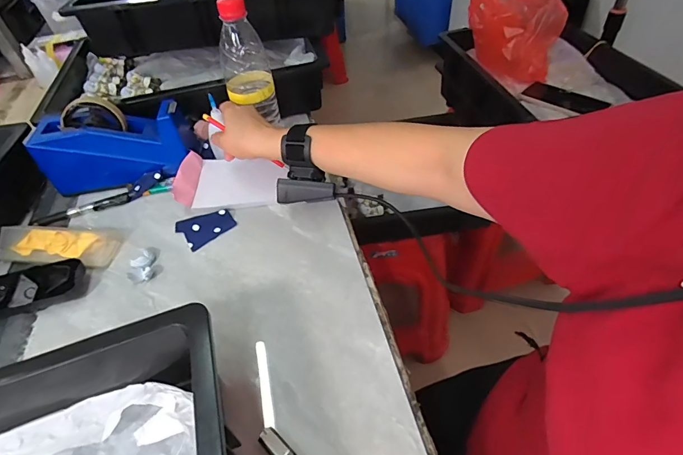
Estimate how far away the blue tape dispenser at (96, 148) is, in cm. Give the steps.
Edges: (24, 145), (182, 123)
Physical size ≈ 22.6 cm
Size in the image = √((182 − 24)² + (145 − 123)²) = 160 px
Focal length ≈ 390 px
Distance from the camera = focal length × physical size ÷ size in the image = 390 × 22.6 ÷ 160 = 55.1 cm
